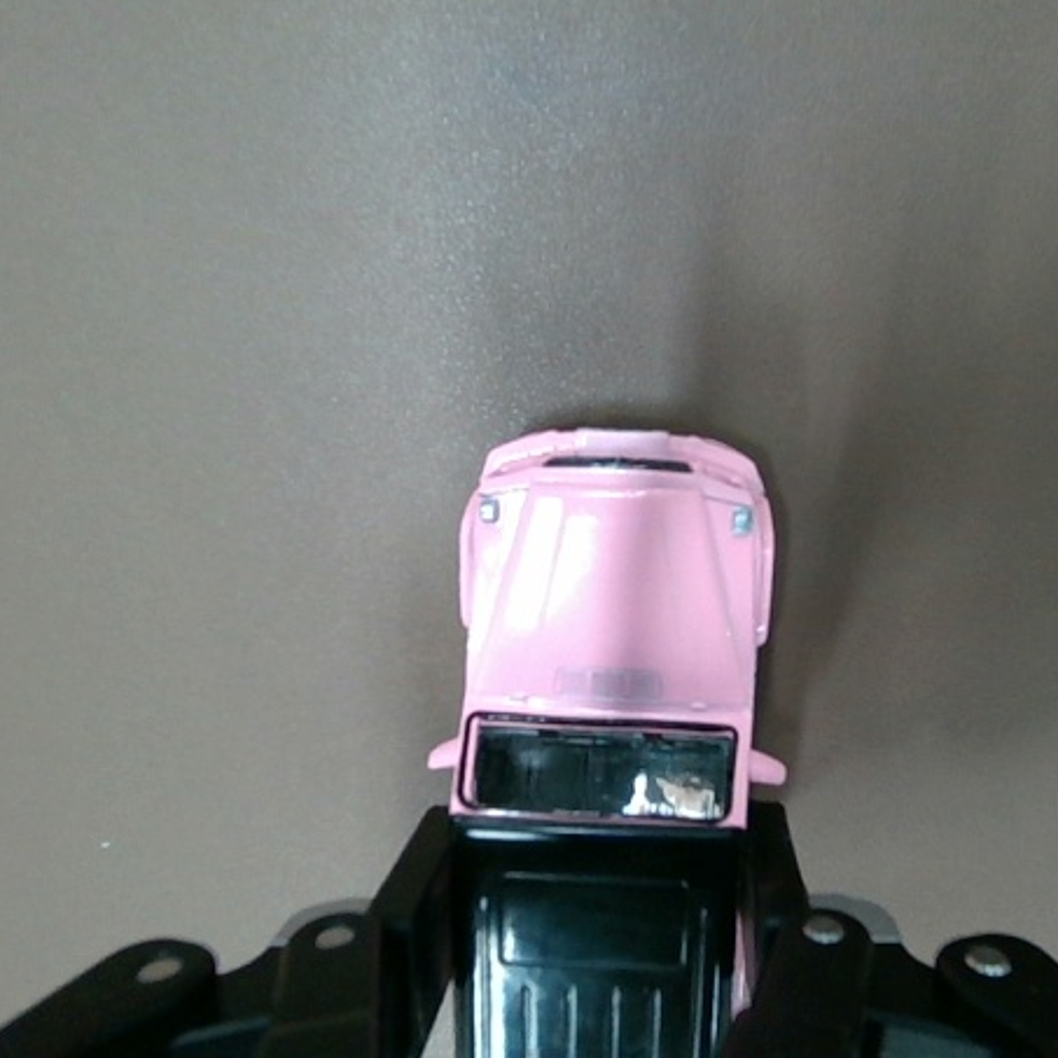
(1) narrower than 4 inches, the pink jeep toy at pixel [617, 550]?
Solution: Yes.
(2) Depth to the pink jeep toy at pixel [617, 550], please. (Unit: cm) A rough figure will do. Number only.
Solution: 14
